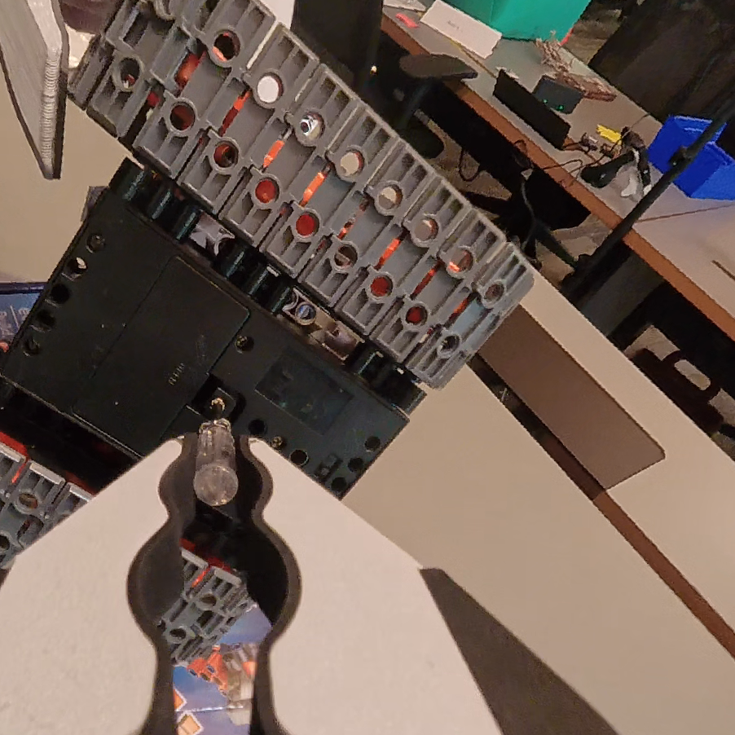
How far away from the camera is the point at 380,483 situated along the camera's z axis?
0.407 m

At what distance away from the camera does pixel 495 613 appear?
375 millimetres

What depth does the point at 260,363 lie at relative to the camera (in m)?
0.174

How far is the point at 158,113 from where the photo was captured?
0.491 feet

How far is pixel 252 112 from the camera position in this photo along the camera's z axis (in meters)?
0.154

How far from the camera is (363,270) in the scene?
168mm

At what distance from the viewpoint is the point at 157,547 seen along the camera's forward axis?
92mm

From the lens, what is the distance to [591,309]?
7.577 ft

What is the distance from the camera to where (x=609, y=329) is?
225.6cm

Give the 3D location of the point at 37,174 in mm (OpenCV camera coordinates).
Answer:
(-240, -137, 471)

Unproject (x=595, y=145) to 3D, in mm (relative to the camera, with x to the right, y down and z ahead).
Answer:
(536, -528, 2017)

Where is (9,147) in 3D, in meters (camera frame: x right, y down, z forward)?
(-0.265, -0.159, 0.477)

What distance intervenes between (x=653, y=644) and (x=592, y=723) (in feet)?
1.279
